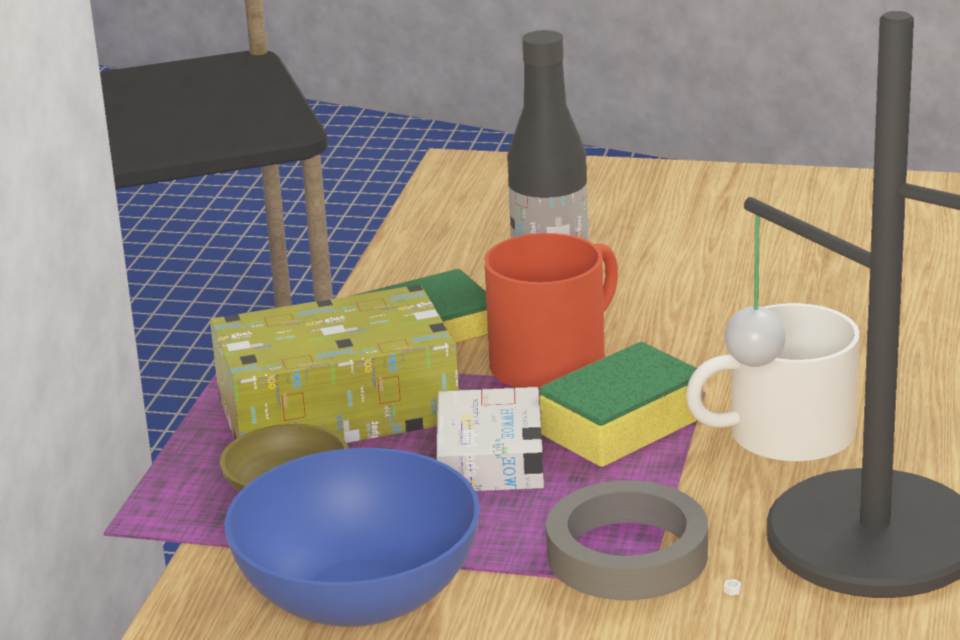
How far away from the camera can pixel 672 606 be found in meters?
1.350

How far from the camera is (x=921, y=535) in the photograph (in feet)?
4.537

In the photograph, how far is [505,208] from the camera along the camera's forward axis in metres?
1.895

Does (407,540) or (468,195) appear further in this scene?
(468,195)

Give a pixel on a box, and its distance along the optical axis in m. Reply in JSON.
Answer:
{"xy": [336, 365], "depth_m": 1.513}

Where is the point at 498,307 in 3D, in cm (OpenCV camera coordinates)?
(1.3, -0.9, 158.4)

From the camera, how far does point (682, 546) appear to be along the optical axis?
136.2 cm

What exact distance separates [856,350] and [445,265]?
42.8 cm

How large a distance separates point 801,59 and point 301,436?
2.606 meters

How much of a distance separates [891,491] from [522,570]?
0.787 ft

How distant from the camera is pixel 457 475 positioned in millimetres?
1383

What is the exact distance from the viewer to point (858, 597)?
135.0cm

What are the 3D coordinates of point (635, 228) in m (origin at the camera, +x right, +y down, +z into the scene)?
(0.132, -0.078, 1.846)

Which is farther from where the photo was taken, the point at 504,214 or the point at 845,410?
the point at 504,214

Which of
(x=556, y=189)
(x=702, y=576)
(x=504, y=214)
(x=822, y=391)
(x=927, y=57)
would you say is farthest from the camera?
(x=927, y=57)

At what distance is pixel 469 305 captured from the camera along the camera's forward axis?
1.670m

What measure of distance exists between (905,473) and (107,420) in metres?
0.957

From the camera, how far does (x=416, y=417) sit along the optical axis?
60.98 inches
